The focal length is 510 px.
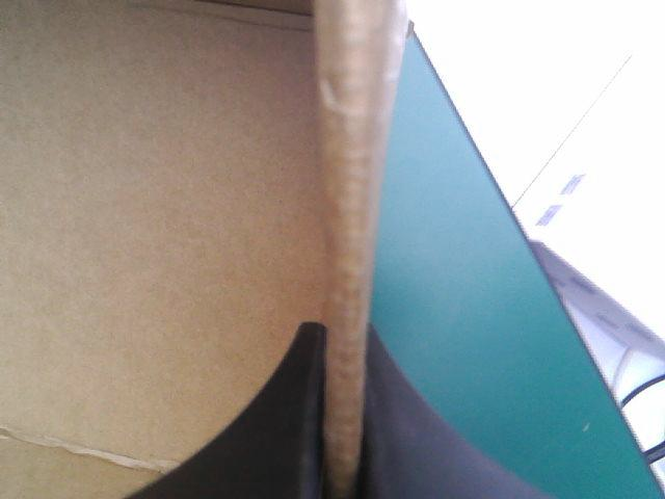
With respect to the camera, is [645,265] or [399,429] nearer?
[399,429]

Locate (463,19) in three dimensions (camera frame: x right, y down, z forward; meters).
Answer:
(0.072, -0.112, 0.281)

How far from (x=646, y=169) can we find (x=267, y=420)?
26.4cm

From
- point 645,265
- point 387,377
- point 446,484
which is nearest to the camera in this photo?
point 446,484

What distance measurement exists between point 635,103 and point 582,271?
0.099 meters

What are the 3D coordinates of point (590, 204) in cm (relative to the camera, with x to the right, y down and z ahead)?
(13.4, -1.1, 26.7)

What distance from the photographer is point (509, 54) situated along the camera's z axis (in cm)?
28.4

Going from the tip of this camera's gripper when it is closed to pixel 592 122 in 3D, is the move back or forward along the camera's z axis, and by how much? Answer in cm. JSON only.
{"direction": "forward", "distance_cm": 15.8}

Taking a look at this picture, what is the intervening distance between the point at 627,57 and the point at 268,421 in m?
0.294

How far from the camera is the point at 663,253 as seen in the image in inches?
10.40

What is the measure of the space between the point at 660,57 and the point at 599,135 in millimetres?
56

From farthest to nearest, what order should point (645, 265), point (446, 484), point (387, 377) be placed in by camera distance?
1. point (645, 265)
2. point (387, 377)
3. point (446, 484)

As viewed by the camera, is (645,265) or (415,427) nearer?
(415,427)

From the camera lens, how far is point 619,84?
28.1 cm

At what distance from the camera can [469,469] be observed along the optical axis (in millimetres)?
66

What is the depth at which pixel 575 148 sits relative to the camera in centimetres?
27.9

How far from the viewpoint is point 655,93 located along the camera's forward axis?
280 mm

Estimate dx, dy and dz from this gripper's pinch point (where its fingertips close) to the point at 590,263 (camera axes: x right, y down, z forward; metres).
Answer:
(0.131, -0.013, 0.143)

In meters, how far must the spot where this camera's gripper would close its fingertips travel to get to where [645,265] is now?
0.213

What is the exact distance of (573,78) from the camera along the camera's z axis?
11.18 inches

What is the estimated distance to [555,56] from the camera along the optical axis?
0.285 m

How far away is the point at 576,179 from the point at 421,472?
24.4 centimetres

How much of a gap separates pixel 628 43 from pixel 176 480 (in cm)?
31.5

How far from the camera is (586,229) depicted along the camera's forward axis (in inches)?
10.48

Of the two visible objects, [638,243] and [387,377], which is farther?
[638,243]

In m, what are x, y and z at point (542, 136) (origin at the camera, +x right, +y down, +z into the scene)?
(0.116, -0.049, 0.283)
